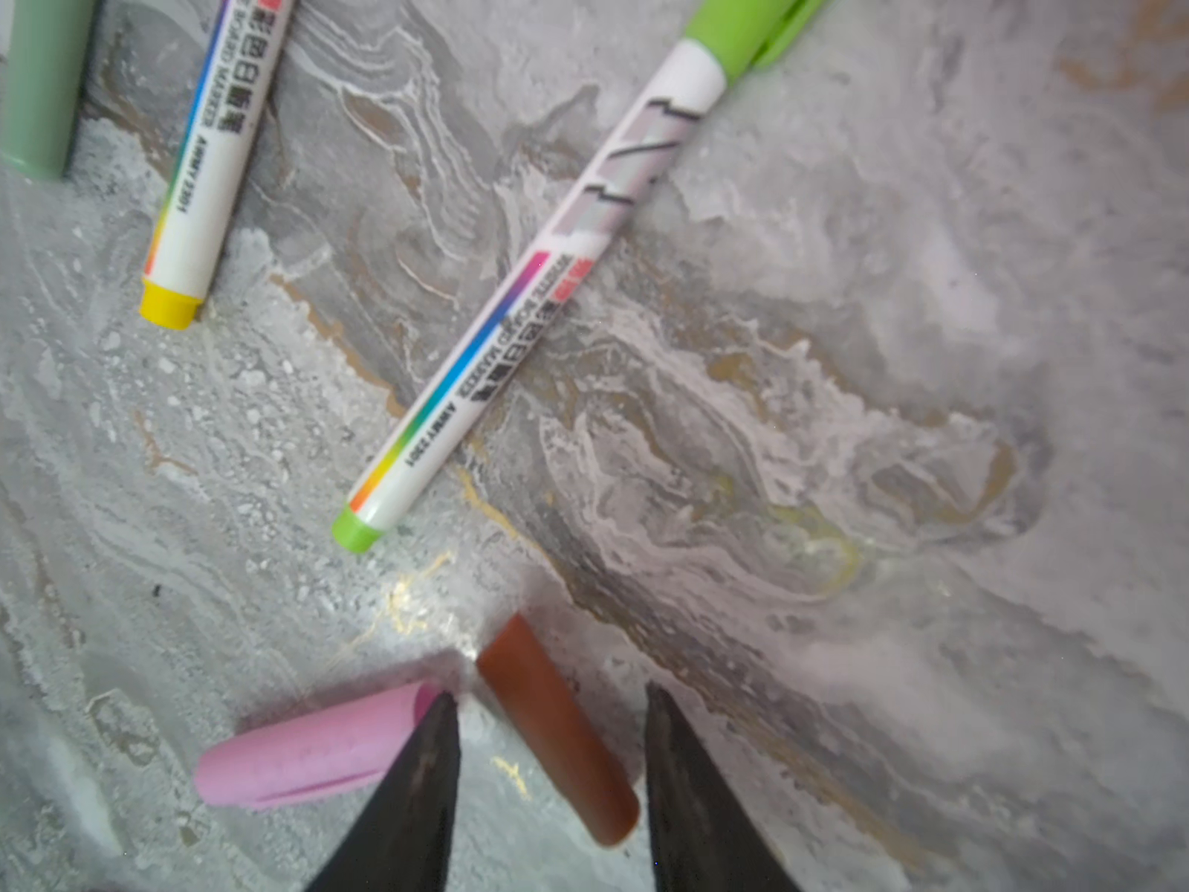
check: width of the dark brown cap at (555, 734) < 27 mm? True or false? True.
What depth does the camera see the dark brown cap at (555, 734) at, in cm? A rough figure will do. Approximately 9 cm.
